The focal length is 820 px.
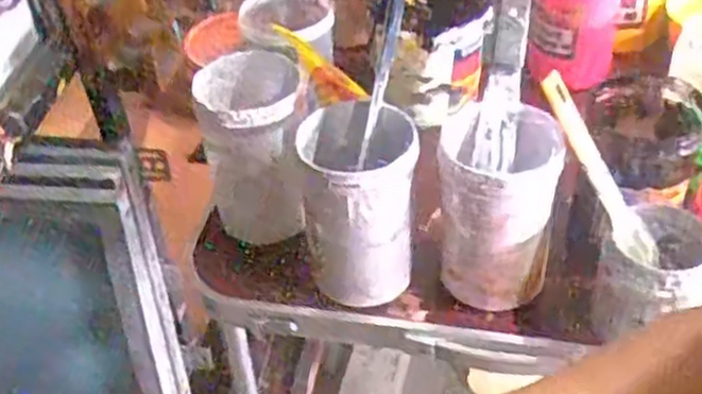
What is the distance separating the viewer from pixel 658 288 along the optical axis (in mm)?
599

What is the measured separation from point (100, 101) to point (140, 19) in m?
0.16

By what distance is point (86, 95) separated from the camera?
100.3cm

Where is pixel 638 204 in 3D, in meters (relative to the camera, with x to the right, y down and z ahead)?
(0.228, 0.006, 0.653)

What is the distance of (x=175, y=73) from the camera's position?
3.130 ft

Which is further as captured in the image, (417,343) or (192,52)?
(192,52)

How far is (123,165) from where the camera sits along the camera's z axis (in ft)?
3.34

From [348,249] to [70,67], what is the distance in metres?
0.48

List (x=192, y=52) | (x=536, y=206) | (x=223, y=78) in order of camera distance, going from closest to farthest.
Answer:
(x=536, y=206)
(x=223, y=78)
(x=192, y=52)

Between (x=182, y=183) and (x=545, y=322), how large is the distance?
56.9cm

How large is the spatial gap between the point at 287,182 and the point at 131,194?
41.5cm

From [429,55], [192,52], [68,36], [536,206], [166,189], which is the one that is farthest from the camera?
[192,52]

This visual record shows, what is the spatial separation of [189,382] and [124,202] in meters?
0.38

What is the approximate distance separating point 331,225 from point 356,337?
104mm

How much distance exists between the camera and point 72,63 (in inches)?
38.00

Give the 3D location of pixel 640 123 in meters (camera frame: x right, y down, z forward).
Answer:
(0.243, -0.061, 0.691)

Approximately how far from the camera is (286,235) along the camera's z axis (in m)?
0.70

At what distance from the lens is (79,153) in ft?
3.38

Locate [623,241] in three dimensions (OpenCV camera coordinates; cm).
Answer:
(20.8, 3.4, 62.8)

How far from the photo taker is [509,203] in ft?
2.07

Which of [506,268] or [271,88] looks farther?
[271,88]

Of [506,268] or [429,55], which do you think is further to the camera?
[429,55]

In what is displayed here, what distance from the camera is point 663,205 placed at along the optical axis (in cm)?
65.3
